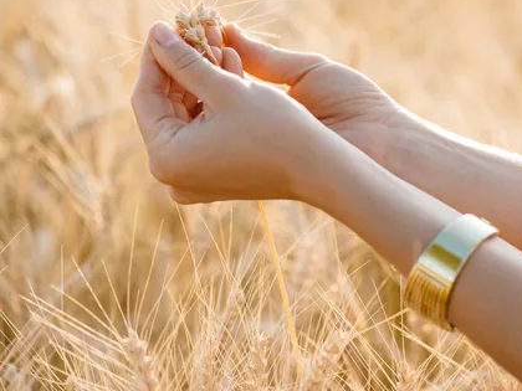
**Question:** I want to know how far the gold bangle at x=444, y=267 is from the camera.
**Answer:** 76.1 centimeters

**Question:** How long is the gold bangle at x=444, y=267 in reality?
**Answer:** 6.0 centimeters

